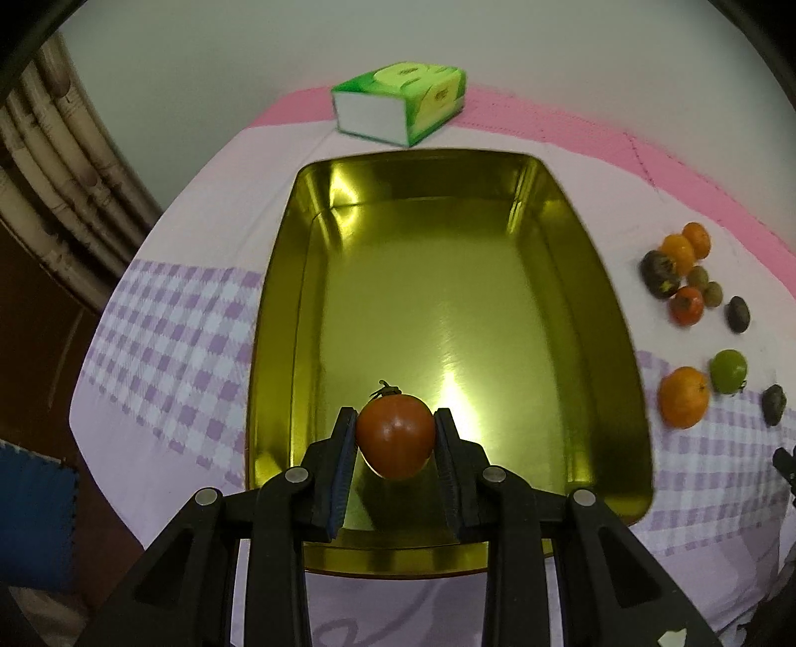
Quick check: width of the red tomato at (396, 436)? 0.030 m
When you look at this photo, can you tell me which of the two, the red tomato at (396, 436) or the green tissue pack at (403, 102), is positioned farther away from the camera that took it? the green tissue pack
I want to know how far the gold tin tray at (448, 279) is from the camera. 0.191 m
